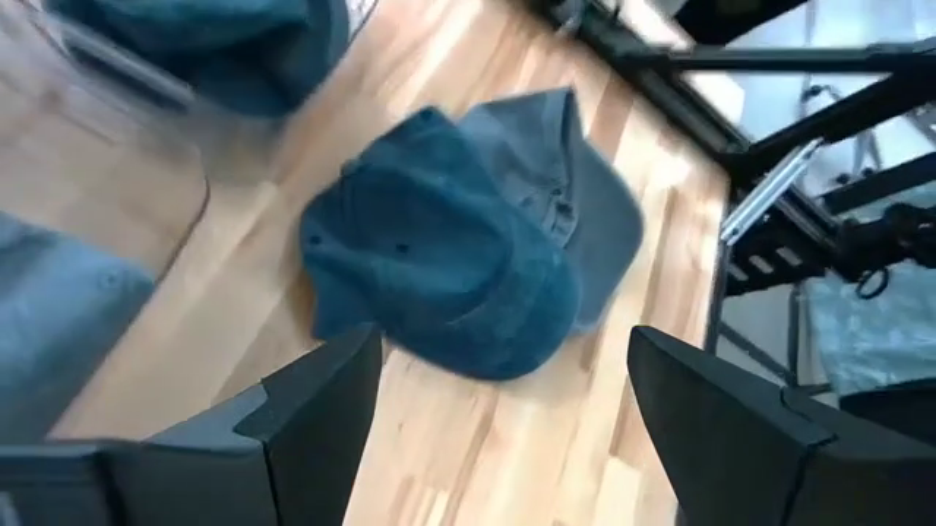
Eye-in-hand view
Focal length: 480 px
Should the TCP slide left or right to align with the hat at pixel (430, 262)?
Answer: Left, I think.
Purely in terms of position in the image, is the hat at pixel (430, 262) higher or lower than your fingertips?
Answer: In the image, the hat at pixel (430, 262) appears higher than the fingertips.
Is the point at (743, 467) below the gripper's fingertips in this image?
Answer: Yes.
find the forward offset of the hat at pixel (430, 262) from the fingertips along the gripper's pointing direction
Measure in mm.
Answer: 233 mm in the pointing direction.
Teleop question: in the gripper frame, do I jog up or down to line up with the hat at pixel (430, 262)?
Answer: Move the gripper down.
